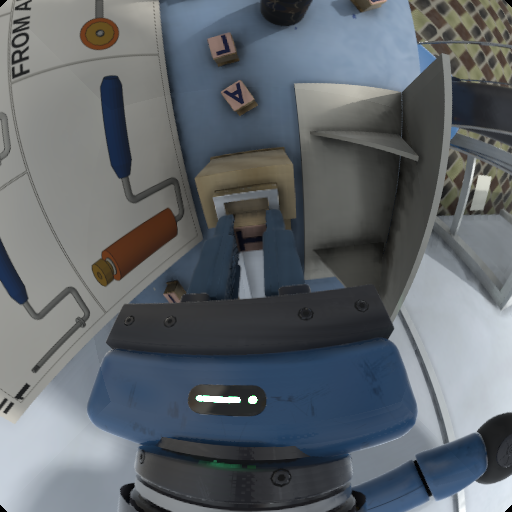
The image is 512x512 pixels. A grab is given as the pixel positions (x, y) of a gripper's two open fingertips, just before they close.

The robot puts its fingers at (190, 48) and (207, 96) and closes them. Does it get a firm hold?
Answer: No

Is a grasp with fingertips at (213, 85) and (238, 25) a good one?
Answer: No

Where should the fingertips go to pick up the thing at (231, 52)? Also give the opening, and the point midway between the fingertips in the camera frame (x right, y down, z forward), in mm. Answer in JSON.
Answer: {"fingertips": [[202, 59], [248, 45]], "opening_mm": 43, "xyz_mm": [-27, -179, 127]}

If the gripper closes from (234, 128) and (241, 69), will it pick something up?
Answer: No

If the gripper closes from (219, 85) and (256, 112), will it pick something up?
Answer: Yes

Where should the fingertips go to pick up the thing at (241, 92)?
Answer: [[219, 110], [259, 85]]

